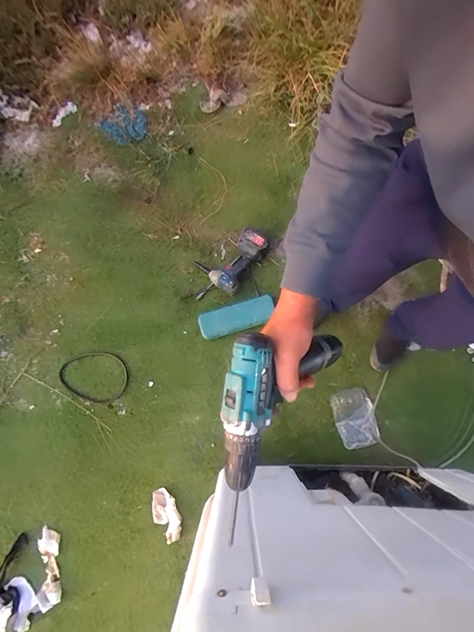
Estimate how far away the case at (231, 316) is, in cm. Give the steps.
Edges: (199, 329), (274, 306)
Real size ≈ 29.6 cm
Size in pixels = √((274 − 199)² + (329 − 306)²) = 78 px
Focal length ≈ 340 px
Depth = focal length × real size / size in pixels = 340 × 29.6 / 78 = 129.0 cm
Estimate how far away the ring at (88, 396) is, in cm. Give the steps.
Edges: (58, 376), (130, 376)
Real size ≈ 26.8 cm
Size in pixels = 130 − 58 = 72 px
Depth = focal length × real size / size in pixels = 340 × 26.8 / 72 = 126.6 cm
